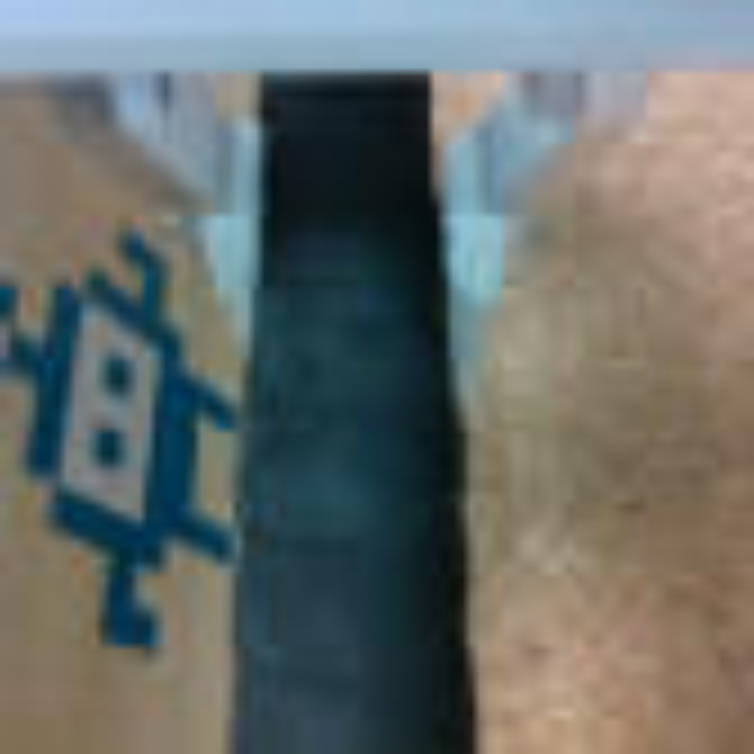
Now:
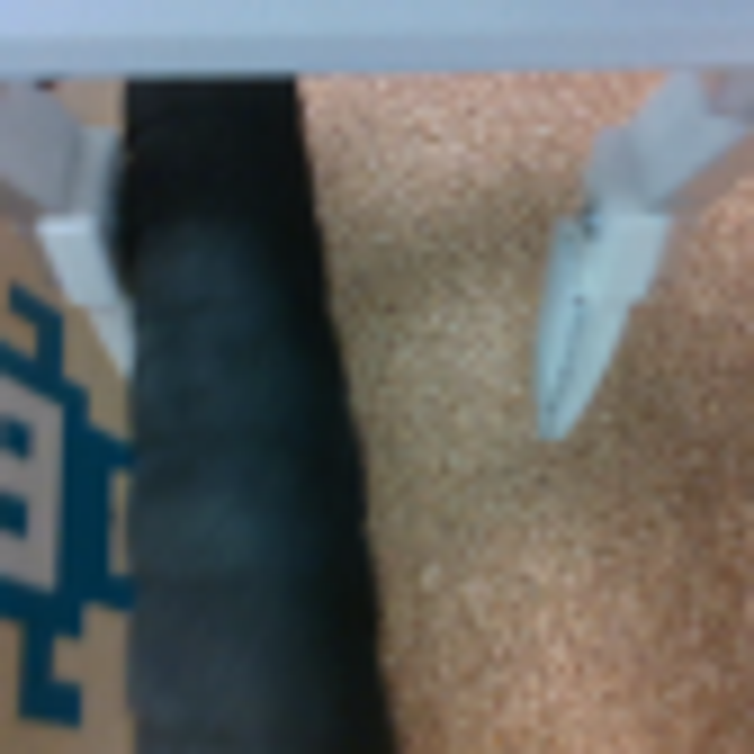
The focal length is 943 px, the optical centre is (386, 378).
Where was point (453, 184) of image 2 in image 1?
out of view
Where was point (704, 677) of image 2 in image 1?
out of view
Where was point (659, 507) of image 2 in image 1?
out of view
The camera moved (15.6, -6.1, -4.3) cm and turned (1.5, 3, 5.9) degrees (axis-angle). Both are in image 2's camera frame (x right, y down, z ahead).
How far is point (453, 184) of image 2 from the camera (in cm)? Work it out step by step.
Same point in image 1: out of view, so can't triangulate
Estimated depth ≈ 33.1 cm
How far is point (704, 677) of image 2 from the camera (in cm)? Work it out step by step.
Same point in image 1: out of view, so can't triangulate
Estimated depth ≈ 23.8 cm
